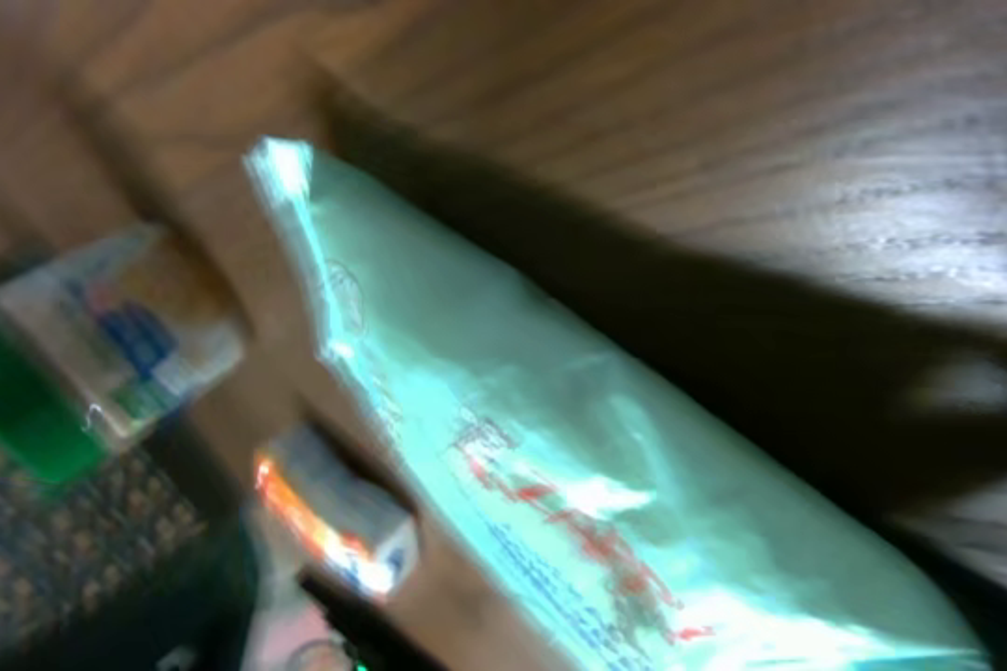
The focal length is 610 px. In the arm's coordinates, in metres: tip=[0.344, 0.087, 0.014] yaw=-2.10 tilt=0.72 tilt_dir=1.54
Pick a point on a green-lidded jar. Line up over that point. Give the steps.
Green-lidded jar: at (92, 345)
Spot straight below the gripper: (638, 424)
Offset right in the picture: about -0.176 m
Offset up in the picture: about -0.050 m (as if seen from straight overhead; perspective puts the point's pixel above the landing spot)
Picture right, in the arm's axes = (cos(yaw), sin(yaw)) = (cos(-2.10), sin(-2.10)) = (-0.505, -0.863)
Picture up, in the arm's axes = (-sin(yaw), cos(yaw)) = (0.863, -0.505)
Move = offset right * picture right + offset up * picture up = -0.176 * (-0.505, -0.863) + (-0.050) * (0.863, -0.505) = (0.046, 0.177) m
Goal = tip + move = (0.344, 0.087) + (0.046, 0.177) = (0.390, 0.264) m
Distance to move = sqrt(0.046^2 + 0.177^2) = 0.183 m
Already lined up (within 0.02 m)? 0.183 >= 0.02, so no
